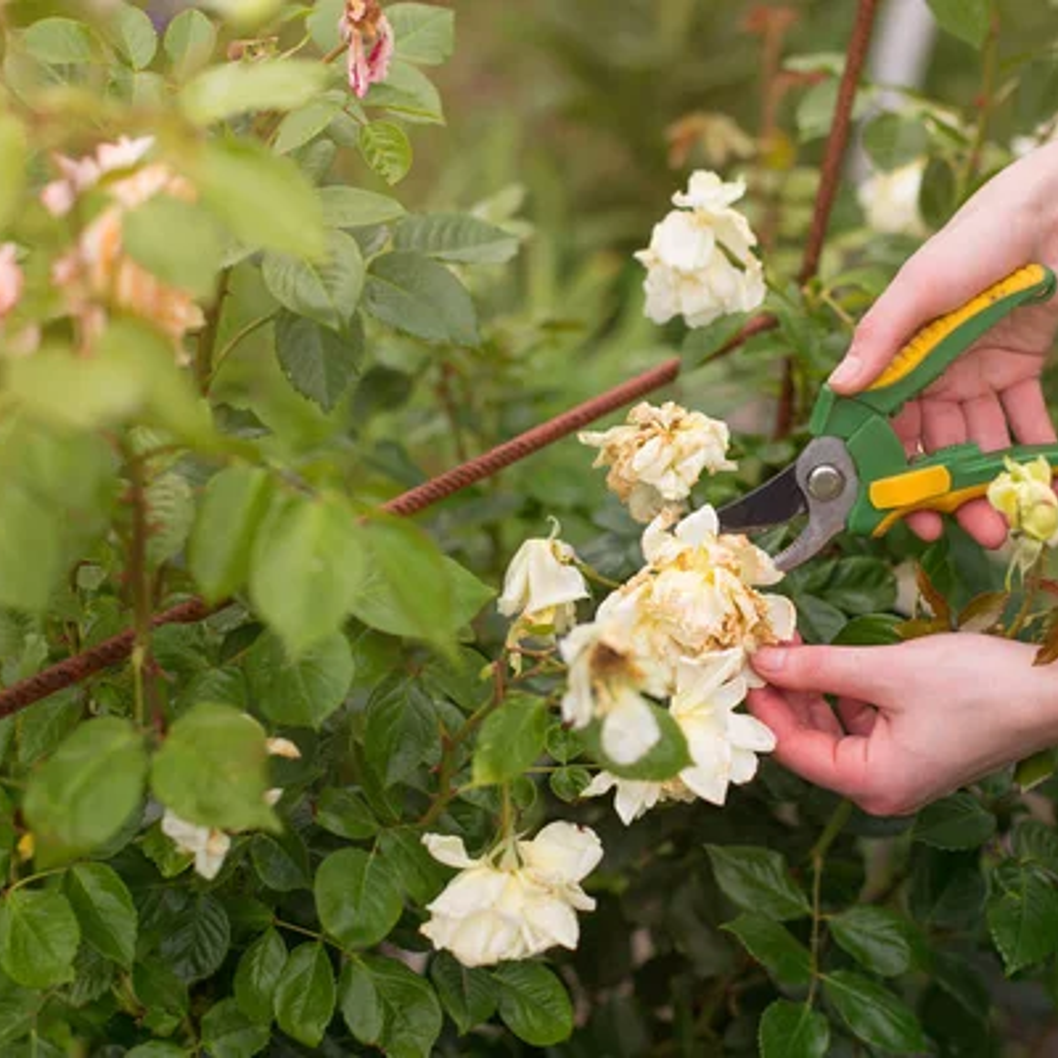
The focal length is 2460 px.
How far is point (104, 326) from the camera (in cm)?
82.5
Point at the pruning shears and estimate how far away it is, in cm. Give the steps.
Position in the image: (874, 450)
Opposite edges: (723, 530), (1056, 286)
Size in the image = sqrt((1056 - 723)**2 + (530 - 286)**2) = 413 px
Physical size ~ 19.0 cm
Depth = focal length * physical size / size in the image = 2460 * 19.0 / 413 = 113.2 cm
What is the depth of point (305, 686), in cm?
97.5
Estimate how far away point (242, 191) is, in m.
0.818
